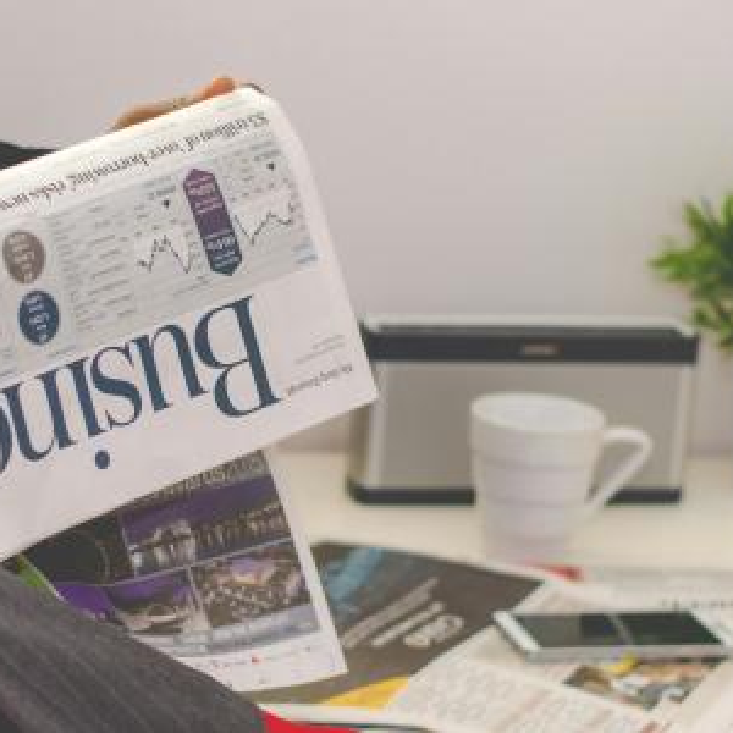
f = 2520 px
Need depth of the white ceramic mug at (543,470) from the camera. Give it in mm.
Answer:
1658 millimeters, roughly.
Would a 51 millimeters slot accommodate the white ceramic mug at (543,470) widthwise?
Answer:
No.
